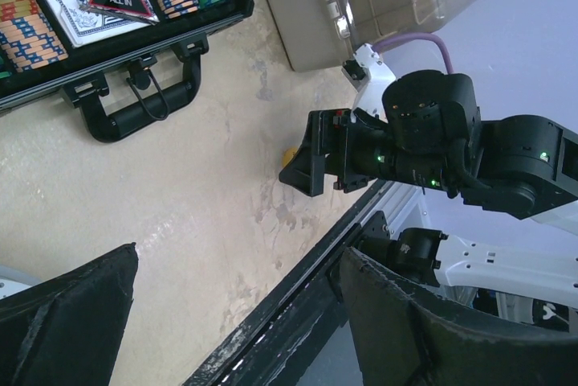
Q1. The gripper needs to line up with the case handle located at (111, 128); what side-to-side move does that take?
A1. 0.126 m to the left

Q2. Would moving the gripper 0.4 m in its pointing direction leave it still before the case handle? (yes/no)
A2. no

